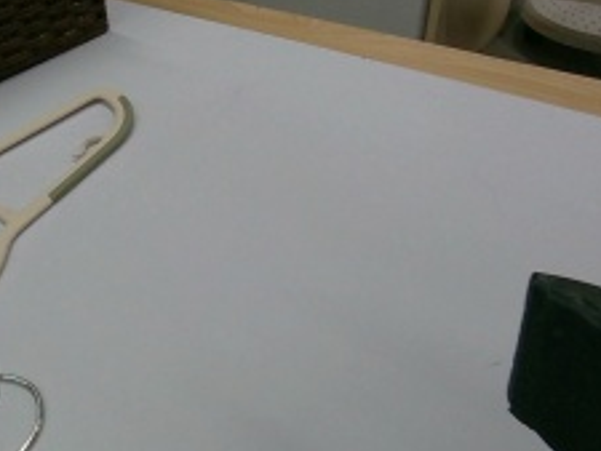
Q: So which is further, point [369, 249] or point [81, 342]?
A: Point [369, 249] sits farther back.
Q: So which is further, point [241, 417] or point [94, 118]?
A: Point [94, 118] sits farther back.
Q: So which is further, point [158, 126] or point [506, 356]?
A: Point [158, 126] sits farther back.
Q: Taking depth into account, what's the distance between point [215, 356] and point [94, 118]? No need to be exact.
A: 0.23 meters or so.
